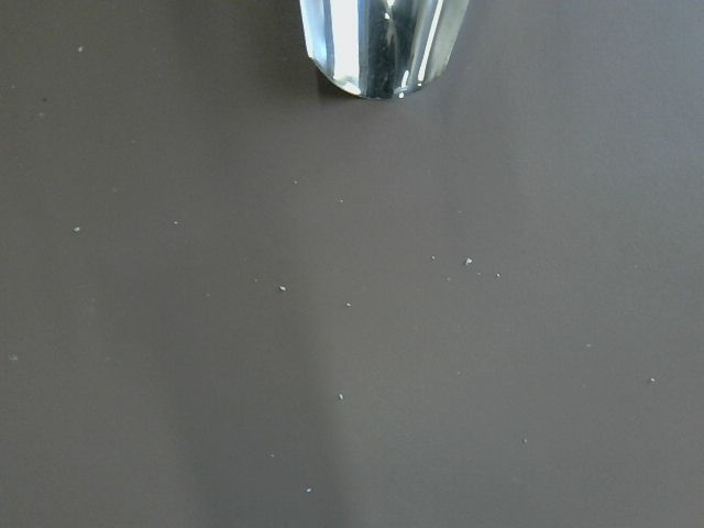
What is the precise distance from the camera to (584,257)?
274mm

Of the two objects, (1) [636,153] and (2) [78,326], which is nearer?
(1) [636,153]

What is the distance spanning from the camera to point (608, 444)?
28.6 centimetres

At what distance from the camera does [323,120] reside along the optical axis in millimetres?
271

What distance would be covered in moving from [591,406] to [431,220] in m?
0.138

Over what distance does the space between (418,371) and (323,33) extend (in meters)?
0.182

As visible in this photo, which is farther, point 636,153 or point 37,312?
point 37,312

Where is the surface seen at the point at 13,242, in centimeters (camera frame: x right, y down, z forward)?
(-19.1, -1.1, 28.5)

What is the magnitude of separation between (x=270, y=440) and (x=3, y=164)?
0.703ft

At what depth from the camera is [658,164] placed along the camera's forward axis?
0.267m

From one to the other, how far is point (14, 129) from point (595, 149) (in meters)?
0.313

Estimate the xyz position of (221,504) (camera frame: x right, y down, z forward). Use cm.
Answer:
(-7.8, 14.3, 30.0)

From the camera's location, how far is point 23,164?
280mm

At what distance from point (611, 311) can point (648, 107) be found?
0.109 meters

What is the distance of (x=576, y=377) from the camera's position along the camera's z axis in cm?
28.2

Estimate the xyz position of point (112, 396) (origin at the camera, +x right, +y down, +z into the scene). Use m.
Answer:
(-0.139, 0.078, 0.294)

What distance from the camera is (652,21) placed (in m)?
0.259

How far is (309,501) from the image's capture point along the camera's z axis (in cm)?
29.7

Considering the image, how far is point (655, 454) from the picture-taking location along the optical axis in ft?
0.938

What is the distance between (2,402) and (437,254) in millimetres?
266
